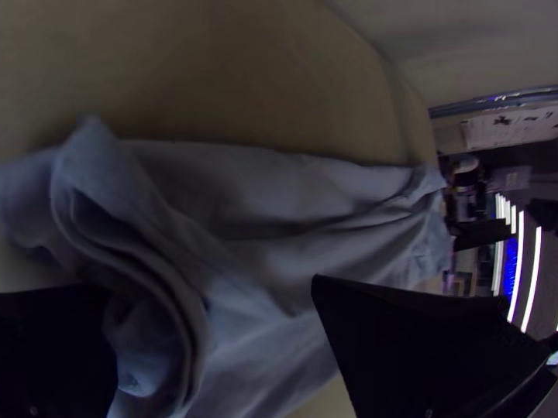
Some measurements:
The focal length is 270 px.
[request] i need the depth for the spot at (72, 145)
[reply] 7 cm
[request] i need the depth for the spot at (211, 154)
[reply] 12 cm
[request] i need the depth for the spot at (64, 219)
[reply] 7 cm
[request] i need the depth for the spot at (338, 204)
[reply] 19 cm
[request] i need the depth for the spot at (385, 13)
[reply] 31 cm
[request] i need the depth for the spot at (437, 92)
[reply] 64 cm
